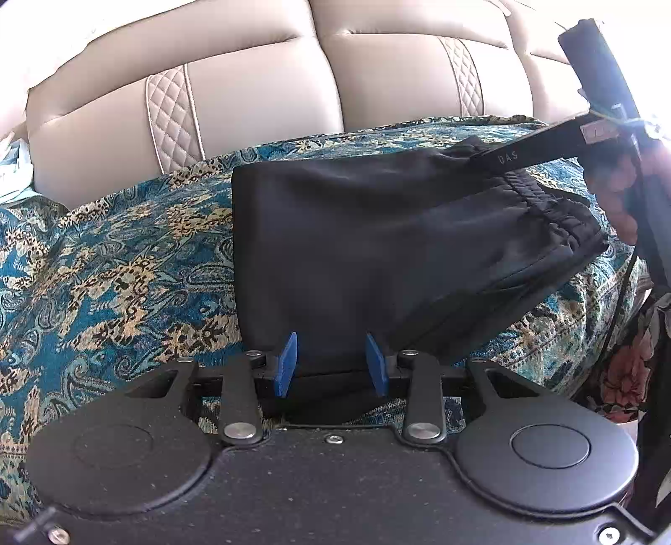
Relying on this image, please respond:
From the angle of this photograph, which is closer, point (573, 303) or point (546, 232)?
point (573, 303)

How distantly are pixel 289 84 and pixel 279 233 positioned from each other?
1.411 ft

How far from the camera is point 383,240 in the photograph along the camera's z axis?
217 millimetres

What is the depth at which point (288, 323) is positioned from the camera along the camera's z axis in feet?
0.564

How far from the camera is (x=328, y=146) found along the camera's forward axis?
1.660 feet

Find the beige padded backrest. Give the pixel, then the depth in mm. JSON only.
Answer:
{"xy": [260, 97], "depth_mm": 500}

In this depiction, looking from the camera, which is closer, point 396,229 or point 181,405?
point 181,405

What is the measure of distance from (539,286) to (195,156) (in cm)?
53.3

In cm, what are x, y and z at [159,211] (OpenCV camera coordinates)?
(-22.7, -6.7, 35.7)

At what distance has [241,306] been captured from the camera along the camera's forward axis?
18.1cm

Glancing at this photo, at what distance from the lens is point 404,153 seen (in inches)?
11.44

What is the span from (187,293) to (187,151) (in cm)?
36.8

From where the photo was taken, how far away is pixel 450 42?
0.579m

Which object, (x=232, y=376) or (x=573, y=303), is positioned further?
(x=573, y=303)

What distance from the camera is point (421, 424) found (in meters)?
0.062

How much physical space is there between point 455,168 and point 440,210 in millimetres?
63

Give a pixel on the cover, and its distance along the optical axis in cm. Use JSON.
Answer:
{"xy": [105, 273], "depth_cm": 25.5}

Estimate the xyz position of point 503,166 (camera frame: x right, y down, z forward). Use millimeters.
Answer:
(116, -67, 184)

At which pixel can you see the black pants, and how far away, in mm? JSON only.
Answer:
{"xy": [377, 251], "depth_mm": 210}

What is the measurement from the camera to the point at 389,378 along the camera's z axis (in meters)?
0.093
